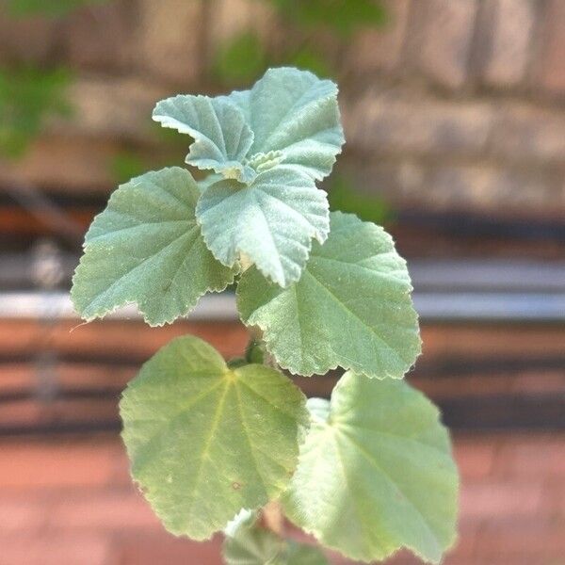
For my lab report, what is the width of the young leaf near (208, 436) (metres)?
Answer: Probably around 0.060 metres.
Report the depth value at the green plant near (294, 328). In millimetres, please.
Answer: Maybe 343 millimetres.
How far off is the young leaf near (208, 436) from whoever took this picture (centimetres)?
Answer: Roughly 37.3 centimetres from the viewpoint.
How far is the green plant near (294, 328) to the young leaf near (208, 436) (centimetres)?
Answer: Somewhere around 5.5 centimetres.
